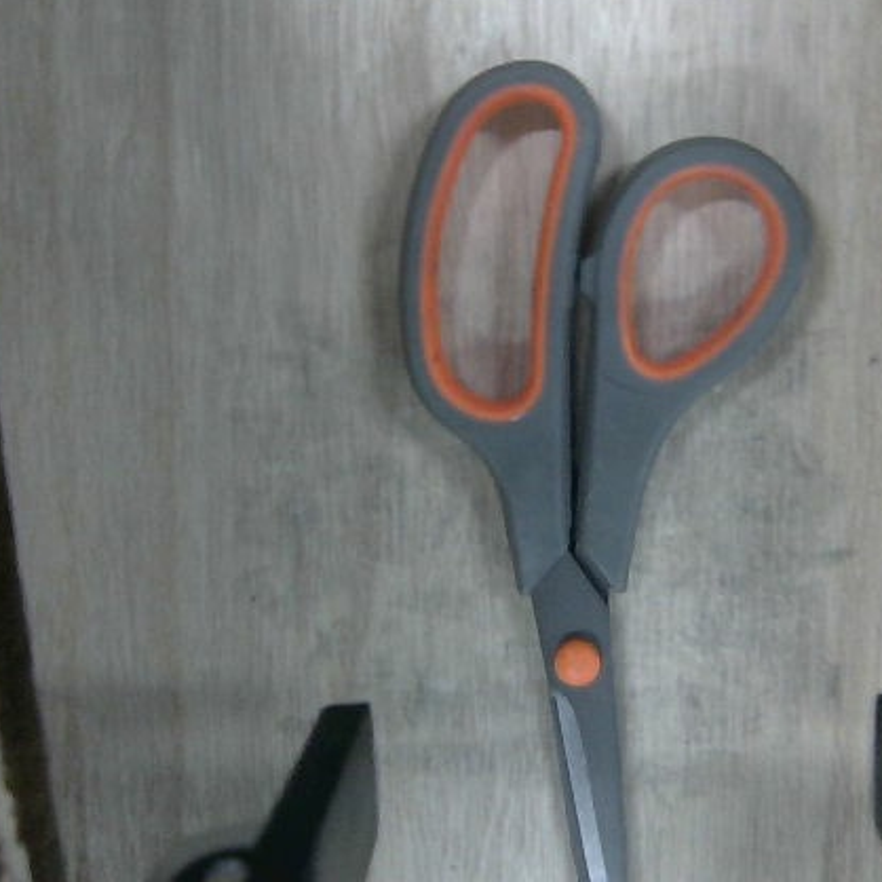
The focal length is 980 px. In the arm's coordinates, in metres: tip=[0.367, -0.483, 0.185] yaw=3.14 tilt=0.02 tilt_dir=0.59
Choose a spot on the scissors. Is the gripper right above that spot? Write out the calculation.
Scissors: pixel (574, 355)
Spot straight below the gripper: (607, 620)
Error right in the image: about -0.006 m
Error up in the image: about 0.058 m
Image right, in the arm's axes = (cos(yaw), sin(yaw)) = (cos(3.14), sin(3.14)) = (-1.000, 0.002)
Image up, in the arm's axes = (-sin(yaw), cos(yaw)) = (-0.002, -1.000)
Move = error right * image right + error up * image up = -0.006 * (-1.000, 0.002) + 0.058 * (-0.002, -1.000) = (0.006, -0.058) m
New position = tip + move = (0.367, -0.483) + (0.006, -0.058) = (0.373, -0.541) m
Length of the move = sqrt(0.006^2 + (-0.058)^2) = 0.058 m
Lined up (within 0.02 m)? 0.058 >= 0.02, so no
